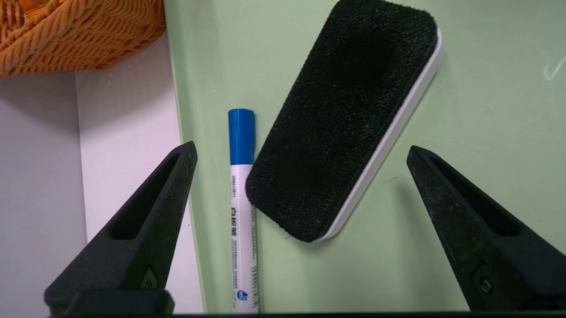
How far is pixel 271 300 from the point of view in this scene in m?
0.186

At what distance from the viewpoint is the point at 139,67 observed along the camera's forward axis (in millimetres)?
270

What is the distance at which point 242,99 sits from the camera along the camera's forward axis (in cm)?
20.7

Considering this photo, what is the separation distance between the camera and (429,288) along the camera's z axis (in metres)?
0.144

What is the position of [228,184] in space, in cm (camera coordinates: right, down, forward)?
(-3.9, 1.7, 20.8)

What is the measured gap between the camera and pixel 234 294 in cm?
18.2

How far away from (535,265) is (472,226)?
0.65 inches

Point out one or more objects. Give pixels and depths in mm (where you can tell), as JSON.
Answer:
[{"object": "black-topped white eraser", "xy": [340, 114], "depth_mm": 138}, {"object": "blue-capped white marker", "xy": [241, 198]}]

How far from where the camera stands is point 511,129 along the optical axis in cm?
13.3

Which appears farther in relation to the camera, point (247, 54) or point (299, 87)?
point (247, 54)

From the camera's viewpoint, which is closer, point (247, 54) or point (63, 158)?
point (247, 54)

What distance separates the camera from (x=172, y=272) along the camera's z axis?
23.4 cm

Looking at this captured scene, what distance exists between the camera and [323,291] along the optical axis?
170 millimetres

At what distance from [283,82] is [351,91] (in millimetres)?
67

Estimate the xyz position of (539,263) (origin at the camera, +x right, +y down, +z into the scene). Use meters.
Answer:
(0.060, 0.024, 0.065)

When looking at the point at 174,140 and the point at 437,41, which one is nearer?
the point at 437,41

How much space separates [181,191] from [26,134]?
0.890 feet

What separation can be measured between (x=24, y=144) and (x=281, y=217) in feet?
0.901
